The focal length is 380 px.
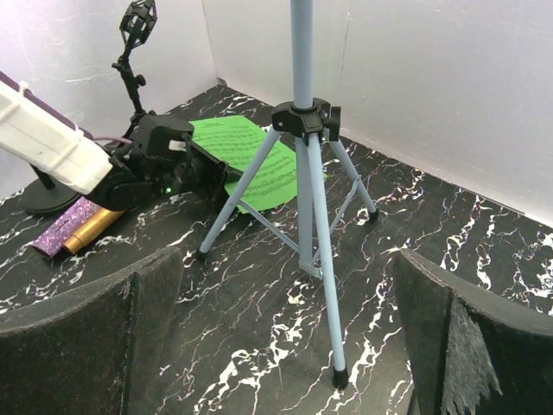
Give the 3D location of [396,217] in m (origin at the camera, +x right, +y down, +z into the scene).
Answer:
(0.213, 0.018, 0.652)

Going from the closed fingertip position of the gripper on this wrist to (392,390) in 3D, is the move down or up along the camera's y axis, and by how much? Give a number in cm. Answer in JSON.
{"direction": "down", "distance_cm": 20.9}

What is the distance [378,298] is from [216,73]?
0.785m

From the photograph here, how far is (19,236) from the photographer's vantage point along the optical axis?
26.56 inches

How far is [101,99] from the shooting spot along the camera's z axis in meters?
0.838

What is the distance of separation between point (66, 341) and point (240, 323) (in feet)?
1.551

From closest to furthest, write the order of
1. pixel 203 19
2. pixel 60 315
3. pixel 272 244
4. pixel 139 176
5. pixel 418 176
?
pixel 60 315, pixel 139 176, pixel 272 244, pixel 418 176, pixel 203 19

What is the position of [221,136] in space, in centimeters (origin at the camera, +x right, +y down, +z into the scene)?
(-12.0, -15.9, 85.0)

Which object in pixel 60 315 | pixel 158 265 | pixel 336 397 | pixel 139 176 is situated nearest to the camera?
pixel 60 315

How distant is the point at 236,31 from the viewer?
2.980 feet

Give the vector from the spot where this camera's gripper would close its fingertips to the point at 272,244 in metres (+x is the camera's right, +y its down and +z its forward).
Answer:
(-0.009, 0.042, 0.479)

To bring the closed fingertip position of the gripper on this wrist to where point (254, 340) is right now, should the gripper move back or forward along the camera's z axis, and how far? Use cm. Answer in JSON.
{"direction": "forward", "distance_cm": 36.3}

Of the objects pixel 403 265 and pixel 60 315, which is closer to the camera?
pixel 60 315

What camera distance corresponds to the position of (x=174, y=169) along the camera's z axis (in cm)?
56.5

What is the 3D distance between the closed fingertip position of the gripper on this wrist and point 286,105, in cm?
26.2

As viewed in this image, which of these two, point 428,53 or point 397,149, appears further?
point 397,149

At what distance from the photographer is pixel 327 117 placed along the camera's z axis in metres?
0.365

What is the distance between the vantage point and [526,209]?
64.1 centimetres

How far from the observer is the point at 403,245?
60.6cm

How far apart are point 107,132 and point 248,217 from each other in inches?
17.05

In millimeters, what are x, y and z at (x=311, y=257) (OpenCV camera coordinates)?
(51, 72, 538)

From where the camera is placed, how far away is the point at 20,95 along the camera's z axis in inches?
15.53

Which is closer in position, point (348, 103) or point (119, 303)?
point (119, 303)

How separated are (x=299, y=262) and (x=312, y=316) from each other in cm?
9.6

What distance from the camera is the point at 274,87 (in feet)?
3.029

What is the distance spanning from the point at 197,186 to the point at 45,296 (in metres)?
0.279

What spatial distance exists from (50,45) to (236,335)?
627mm
